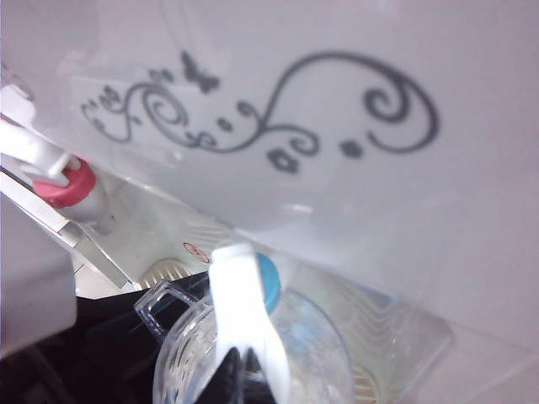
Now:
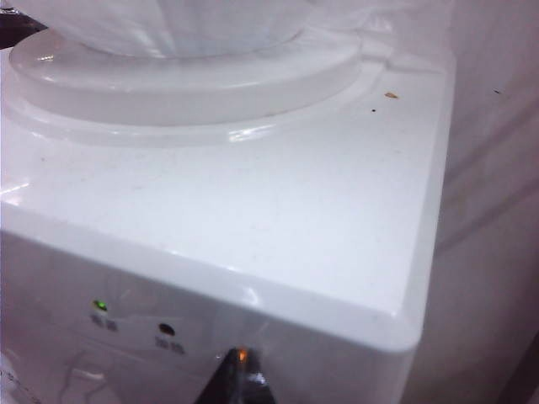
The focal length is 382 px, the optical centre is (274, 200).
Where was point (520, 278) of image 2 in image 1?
out of view
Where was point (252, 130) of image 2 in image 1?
out of view
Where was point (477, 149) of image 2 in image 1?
out of view
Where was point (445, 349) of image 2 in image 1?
out of view
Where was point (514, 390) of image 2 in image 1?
out of view
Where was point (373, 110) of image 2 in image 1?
out of view
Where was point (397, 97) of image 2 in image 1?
out of view
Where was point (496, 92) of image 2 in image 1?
out of view
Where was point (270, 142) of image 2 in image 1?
out of view
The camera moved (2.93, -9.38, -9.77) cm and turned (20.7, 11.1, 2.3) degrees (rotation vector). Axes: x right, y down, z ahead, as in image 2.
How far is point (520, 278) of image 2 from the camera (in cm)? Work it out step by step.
Match in image 1: out of view, so can't triangulate
Depth ≈ 39.5 cm
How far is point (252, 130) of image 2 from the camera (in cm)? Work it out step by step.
Match in image 1: out of view, so can't triangulate
Depth ≈ 16.0 cm
